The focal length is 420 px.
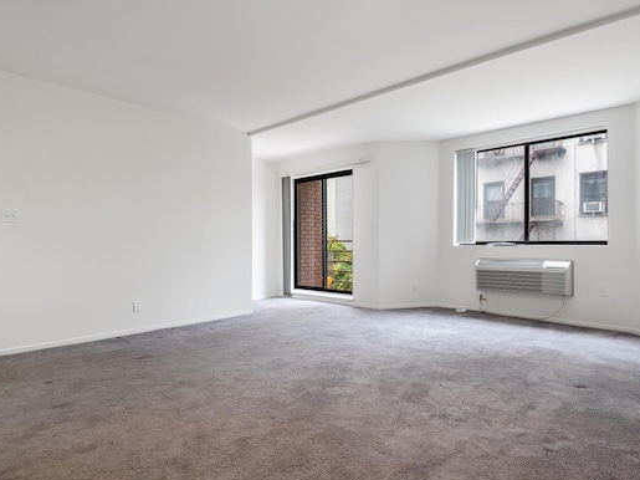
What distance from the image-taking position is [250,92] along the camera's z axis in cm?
433

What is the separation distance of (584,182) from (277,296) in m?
5.12

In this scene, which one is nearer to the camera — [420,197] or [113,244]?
[113,244]

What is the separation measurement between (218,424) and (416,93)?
3550mm

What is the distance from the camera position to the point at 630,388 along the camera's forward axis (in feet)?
9.34

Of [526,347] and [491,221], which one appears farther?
[491,221]

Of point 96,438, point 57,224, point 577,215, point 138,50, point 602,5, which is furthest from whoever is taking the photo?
point 577,215

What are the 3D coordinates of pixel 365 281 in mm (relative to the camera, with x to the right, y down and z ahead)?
(720, 645, 6502)

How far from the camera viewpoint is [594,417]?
2.38 meters

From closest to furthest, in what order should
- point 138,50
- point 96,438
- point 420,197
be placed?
point 96,438 < point 138,50 < point 420,197

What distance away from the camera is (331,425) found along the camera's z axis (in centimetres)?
230

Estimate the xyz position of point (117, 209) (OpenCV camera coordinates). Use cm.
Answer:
(-218, -33, 457)

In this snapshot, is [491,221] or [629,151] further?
[491,221]

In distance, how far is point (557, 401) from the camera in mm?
2625

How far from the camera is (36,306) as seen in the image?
402cm

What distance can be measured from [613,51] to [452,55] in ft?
4.12

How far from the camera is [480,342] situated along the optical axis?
415 cm

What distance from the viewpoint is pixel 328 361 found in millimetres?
3553

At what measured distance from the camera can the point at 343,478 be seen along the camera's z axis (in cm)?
179

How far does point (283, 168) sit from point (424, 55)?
464 centimetres

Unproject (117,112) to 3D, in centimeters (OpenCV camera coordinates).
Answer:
(-219, -138, 459)

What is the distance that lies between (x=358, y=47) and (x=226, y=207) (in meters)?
2.97

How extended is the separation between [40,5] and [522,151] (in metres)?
5.47
